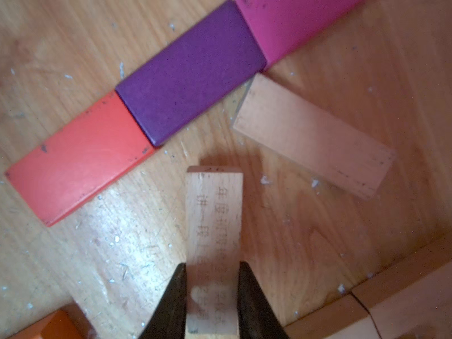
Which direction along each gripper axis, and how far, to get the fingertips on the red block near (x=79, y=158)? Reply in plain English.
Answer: To get to the red block near (x=79, y=158): 6.0cm to the left, 5.3cm up and 1.3cm forward.
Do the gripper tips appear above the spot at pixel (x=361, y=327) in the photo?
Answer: Yes.
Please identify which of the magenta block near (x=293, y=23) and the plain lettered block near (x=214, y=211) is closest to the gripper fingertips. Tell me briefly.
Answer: Closer one's the plain lettered block.
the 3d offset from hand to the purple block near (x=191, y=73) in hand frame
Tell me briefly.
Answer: 1.0cm to the left, 8.4cm up and 2.5cm forward to get there.
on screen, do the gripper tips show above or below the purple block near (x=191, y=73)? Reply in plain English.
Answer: The gripper tips appear below the purple block near (x=191, y=73) in the image.
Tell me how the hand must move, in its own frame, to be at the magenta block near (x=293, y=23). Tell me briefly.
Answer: It's 3.3cm to the right, 10.2cm up and 3.4cm forward.
